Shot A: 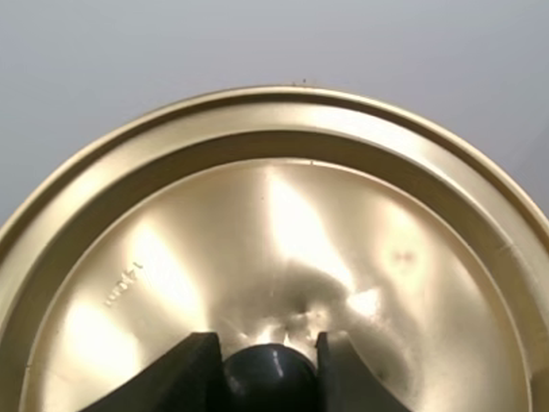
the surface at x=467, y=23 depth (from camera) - 465 millimeters
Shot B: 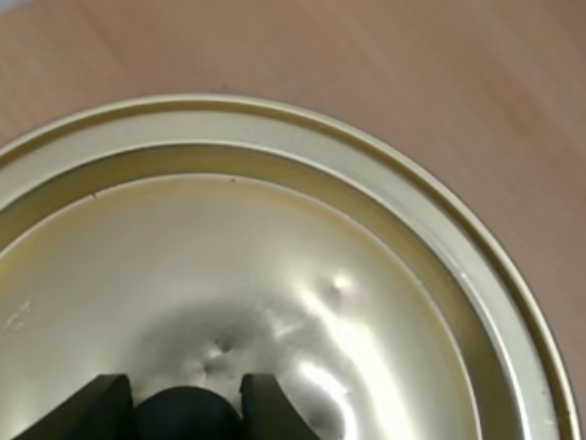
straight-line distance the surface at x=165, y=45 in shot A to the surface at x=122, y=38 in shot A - 30 millimeters
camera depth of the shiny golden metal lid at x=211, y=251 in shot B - 158 millimeters
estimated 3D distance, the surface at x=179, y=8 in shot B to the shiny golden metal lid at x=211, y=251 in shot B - 193 millimeters
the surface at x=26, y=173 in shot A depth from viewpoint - 390 millimeters
